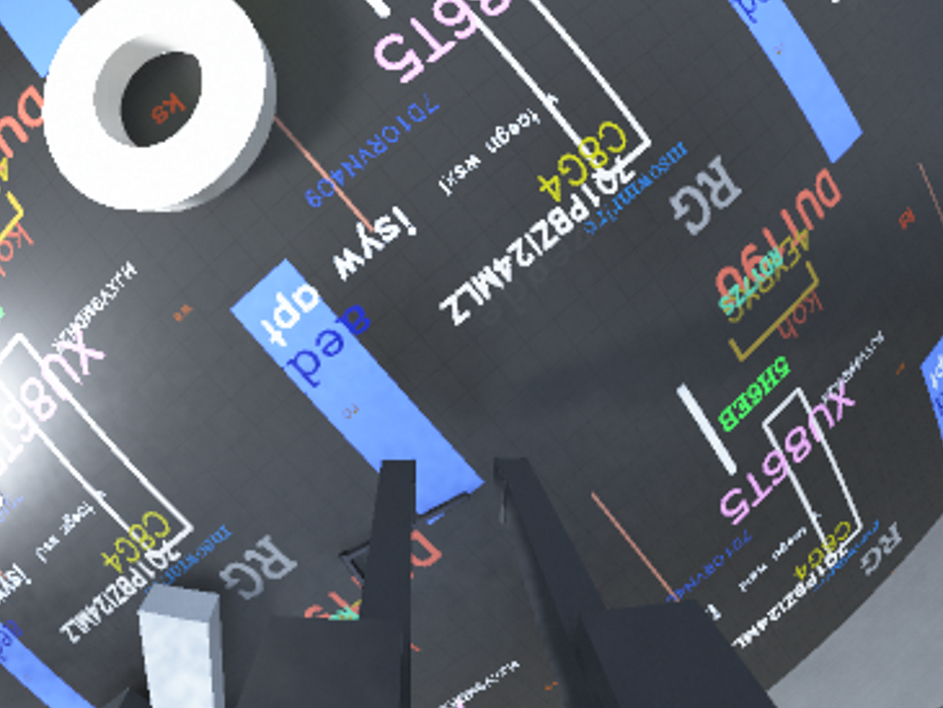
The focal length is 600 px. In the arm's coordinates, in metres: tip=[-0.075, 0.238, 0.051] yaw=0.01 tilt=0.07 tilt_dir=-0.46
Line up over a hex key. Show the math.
Hex key: at (422, 518)
Spot straight below the gripper: (441, 436)
Offset right in the picture ≈ -0.006 m
Offset up in the picture ≈ -0.026 m
Picture right, in the arm's axes = (cos(yaw), sin(yaw)) = (cos(0.01), sin(0.01)) = (1.000, 0.010)
Picture up, in the arm's axes = (-sin(yaw), cos(yaw)) = (-0.010, 1.000)
Move = offset right · picture right + offset up · picture up = -0.006 · (1.000, 0.010) + (-0.026) · (-0.010, 1.000) = (-0.006, -0.026) m
Goal = tip + move = (-0.075, 0.238) + (-0.006, -0.026) = (-0.081, 0.212) m
Distance to move = √((-0.006)² + (-0.026)²) = 0.027 m
Lined up to begin with (within 0.02 m)? 0.027 ≥ 0.02, so no
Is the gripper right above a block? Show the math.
Block: at (184, 662)
Spot straight below the gripper: (441, 436)
Offset right in the picture ≈ -0.086 m
Offset up in the picture ≈ -0.076 m
Picture right, in the arm's axes = (cos(yaw), sin(yaw)) = (cos(0.01), sin(0.01)) = (1.000, 0.010)
Picture up, in the arm's axes = (-sin(yaw), cos(yaw)) = (-0.010, 1.000)
Move = offset right · picture right + offset up · picture up = -0.086 · (1.000, 0.010) + (-0.076) · (-0.010, 1.000) = (-0.085, -0.077) m
Goal = tip + move = (-0.075, 0.238) + (-0.085, -0.077) = (-0.160, 0.161) m
Distance to move = √((-0.085)² + (-0.077)²) = 0.115 m
Lined up (within 0.02 m)? 0.115 ≥ 0.02, so no
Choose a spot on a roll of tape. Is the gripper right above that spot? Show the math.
Roll of tape: at (104, 81)
Spot straight below the gripper: (441, 436)
Offset right in the picture ≈ -0.095 m
Offset up in the picture ≈ 0.106 m
Picture right, in the arm's axes = (cos(yaw), sin(yaw)) = (cos(0.01), sin(0.01)) = (1.000, 0.010)
Picture up, in the arm's axes = (-sin(yaw), cos(yaw)) = (-0.010, 1.000)
Move = offset right · picture right + offset up · picture up = -0.095 · (1.000, 0.010) + 0.106 · (-0.010, 1.000) = (-0.096, 0.105) m
Goal = tip + move = (-0.075, 0.238) + (-0.096, 0.105) = (-0.171, 0.343) m
Distance to move = √((-0.096)² + 0.105²) = 0.142 m
Lined up (within 0.02 m)? 0.142 ≥ 0.02, so no
